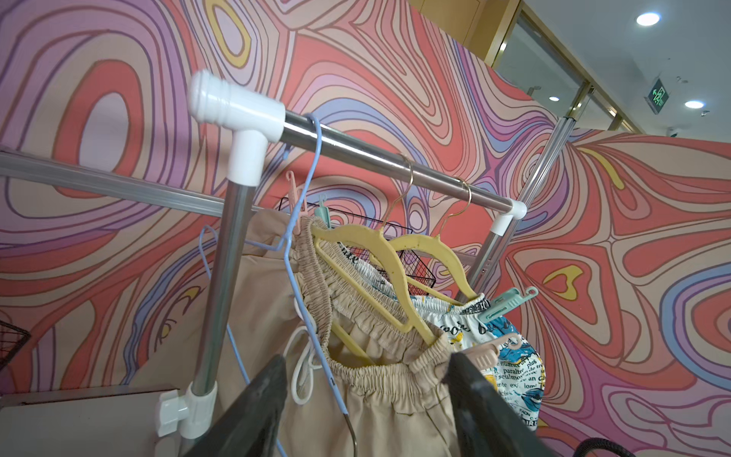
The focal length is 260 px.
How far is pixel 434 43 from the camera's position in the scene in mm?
590

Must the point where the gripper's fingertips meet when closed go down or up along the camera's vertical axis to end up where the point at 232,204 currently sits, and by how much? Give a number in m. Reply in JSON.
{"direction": "up", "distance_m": 0.064}

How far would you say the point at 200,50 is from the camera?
0.431 m

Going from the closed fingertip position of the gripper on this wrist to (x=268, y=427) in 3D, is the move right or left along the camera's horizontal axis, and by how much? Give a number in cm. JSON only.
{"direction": "left", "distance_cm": 3.1}

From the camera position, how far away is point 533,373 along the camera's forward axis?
0.337 metres

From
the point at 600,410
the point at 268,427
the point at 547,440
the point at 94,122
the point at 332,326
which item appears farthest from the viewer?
the point at 547,440

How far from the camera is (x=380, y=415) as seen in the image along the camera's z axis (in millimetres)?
271

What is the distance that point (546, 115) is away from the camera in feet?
2.557

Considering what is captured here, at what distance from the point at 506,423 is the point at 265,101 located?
0.189 metres

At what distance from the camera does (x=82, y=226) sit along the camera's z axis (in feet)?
1.493

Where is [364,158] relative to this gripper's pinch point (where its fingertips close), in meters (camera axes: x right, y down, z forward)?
(-0.002, -0.105, 0.127)

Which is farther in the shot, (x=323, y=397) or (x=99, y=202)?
(x=99, y=202)

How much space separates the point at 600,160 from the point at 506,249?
357mm

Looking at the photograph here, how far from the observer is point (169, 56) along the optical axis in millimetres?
418

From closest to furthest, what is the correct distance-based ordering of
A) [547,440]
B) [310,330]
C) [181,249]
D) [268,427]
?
[268,427]
[310,330]
[181,249]
[547,440]

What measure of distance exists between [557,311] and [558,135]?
0.506 metres

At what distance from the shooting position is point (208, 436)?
60 millimetres

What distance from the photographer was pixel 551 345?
0.735 m

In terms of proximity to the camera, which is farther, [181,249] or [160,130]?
[181,249]

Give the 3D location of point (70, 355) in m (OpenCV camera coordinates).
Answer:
(-0.617, 0.255, 0.529)

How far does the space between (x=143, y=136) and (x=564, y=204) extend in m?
1.046

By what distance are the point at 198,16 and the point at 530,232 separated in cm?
98.6

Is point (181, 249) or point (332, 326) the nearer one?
point (332, 326)

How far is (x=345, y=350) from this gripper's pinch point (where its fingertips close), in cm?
23.4

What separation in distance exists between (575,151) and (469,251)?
0.424m

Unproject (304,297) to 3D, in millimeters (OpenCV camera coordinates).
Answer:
(-78, 84, 317)

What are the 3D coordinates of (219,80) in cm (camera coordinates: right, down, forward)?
(-8.9, -8.2, 15.4)
